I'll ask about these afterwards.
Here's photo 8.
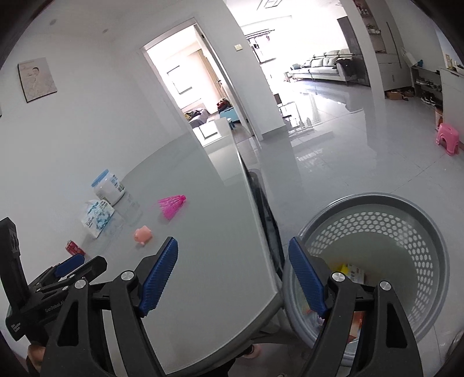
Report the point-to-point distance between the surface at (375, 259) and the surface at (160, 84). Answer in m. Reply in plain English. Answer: That's roughly 2.52 m.
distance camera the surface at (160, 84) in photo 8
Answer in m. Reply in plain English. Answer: 1.80 m, roughly.
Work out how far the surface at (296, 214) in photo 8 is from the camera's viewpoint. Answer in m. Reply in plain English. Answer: 1.21 m from the camera.
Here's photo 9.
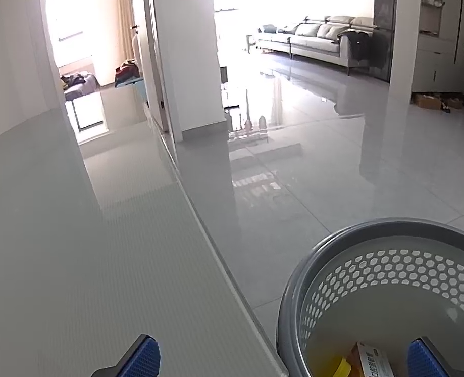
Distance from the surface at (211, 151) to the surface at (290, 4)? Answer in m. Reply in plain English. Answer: The distance is about 5.13 m.
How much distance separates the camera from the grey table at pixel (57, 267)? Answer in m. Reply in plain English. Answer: Close to 0.27 m.
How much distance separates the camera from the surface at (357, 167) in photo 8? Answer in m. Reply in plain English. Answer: Estimated at 1.23 m.
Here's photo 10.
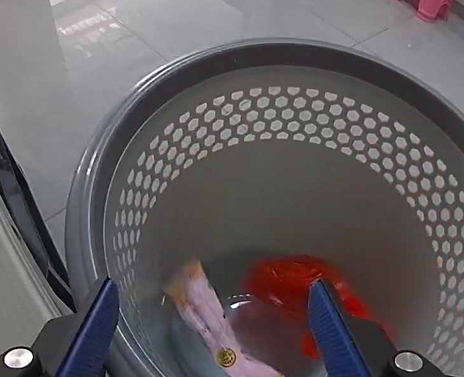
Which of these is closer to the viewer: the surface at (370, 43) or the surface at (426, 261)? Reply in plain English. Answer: The surface at (426, 261) sits closer.
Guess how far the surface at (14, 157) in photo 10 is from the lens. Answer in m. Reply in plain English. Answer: It's about 1.05 m away.
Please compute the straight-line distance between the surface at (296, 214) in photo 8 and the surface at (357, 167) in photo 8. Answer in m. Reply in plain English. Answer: Around 0.71 m, point to point.
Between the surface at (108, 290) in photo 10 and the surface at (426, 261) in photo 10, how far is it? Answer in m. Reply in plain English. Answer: I get 0.26 m.
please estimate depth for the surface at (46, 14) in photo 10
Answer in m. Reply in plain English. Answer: Approximately 1.51 m.
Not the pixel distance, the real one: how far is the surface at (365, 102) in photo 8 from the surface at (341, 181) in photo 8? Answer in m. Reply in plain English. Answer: They're about 2.10 m apart.
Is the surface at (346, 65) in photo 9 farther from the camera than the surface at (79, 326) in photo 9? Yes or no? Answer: Yes
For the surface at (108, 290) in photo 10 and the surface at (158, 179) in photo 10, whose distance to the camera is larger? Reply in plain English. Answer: The surface at (158, 179) in photo 10, by depth.
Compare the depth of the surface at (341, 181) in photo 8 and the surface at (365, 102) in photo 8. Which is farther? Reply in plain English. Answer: The surface at (365, 102) in photo 8 is the more distant one.
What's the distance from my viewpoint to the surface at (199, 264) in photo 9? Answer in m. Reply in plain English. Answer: That's 0.25 m.
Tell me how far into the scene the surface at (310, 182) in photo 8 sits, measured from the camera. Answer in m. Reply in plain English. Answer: Around 1.37 m.
